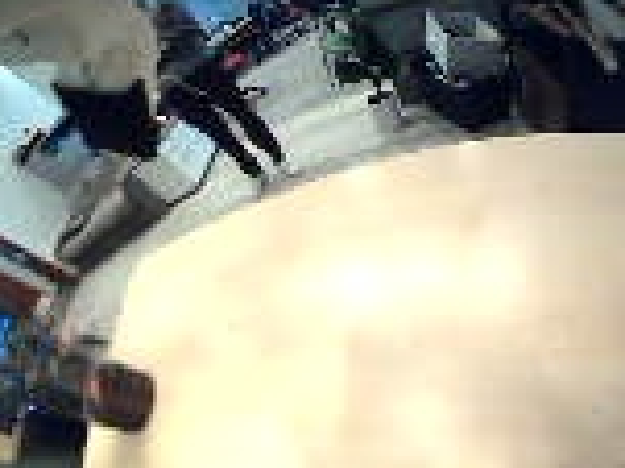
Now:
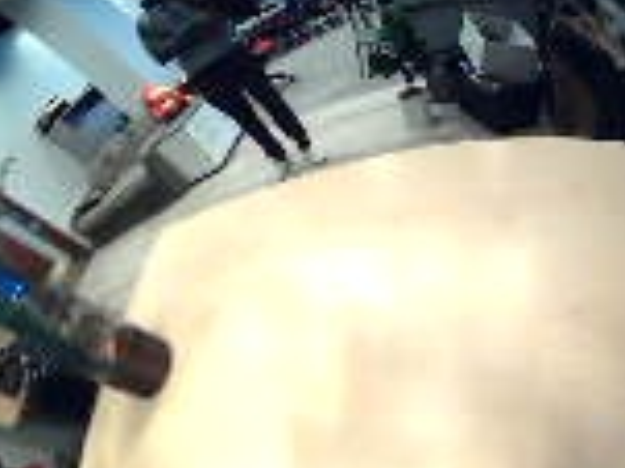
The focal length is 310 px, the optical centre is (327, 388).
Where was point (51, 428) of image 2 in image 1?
[51, 460]
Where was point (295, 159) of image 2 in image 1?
[271, 172]
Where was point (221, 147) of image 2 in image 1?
[196, 166]
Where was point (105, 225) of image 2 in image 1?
[89, 252]
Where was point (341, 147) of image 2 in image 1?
[314, 157]
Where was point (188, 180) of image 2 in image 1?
[167, 201]
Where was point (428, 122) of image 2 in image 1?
[398, 125]
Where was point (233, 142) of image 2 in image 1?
[208, 161]
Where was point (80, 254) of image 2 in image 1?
[67, 282]
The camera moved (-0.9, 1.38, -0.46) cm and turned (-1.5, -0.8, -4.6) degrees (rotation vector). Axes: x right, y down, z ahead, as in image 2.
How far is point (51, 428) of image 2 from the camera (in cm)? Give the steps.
In image 1: (51, 460)
Lens distortion: too large to triangulate
Depth ≈ 186.0 cm
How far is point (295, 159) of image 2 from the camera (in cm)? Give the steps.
In image 1: (271, 172)
Lens distortion: too large to triangulate
Depth ≈ 182.5 cm
